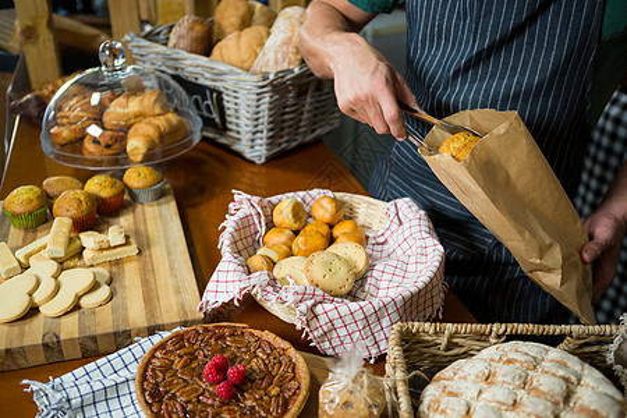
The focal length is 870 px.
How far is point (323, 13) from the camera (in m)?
1.440
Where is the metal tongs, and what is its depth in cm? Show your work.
Position in the image: (434, 123)
Endpoints: (399, 106), (482, 137)
Span in pixels = √((482 - 399)² + (137 - 106)²) = 89 px
True span ≈ 12.6 cm
Distance from the camera = focal length · true span / span in pixels = 870 · 12.6 / 89 = 123.2 cm
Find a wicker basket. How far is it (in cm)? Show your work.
Position in the image: (244, 98)
Endpoints: (124, 39), (328, 131)
Span in pixels = √((328 - 124)² + (131 - 39)²) = 224 px
True span ≈ 42.5 cm
Distance from the camera = focal length · true span / span in pixels = 870 · 42.5 / 224 = 165.1 cm
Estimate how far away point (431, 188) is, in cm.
144.7
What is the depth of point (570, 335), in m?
1.087
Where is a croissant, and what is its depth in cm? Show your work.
Position in the image: (134, 109)
Endpoints: (102, 120), (166, 98)
Span in pixels = √((166 - 102)² + (120 - 98)²) = 68 px
True span ≈ 12.2 cm
Distance from the camera = focal length · true span / span in pixels = 870 · 12.2 / 68 = 156.1 cm
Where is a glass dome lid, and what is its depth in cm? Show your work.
Position in the image: (119, 116)
Endpoints: (43, 121), (194, 112)
Span in pixels = √((194 - 43)² + (121 - 112)²) = 151 px
True span ≈ 27.1 cm
Distance from the camera = focal length · true span / span in pixels = 870 · 27.1 / 151 = 156.1 cm
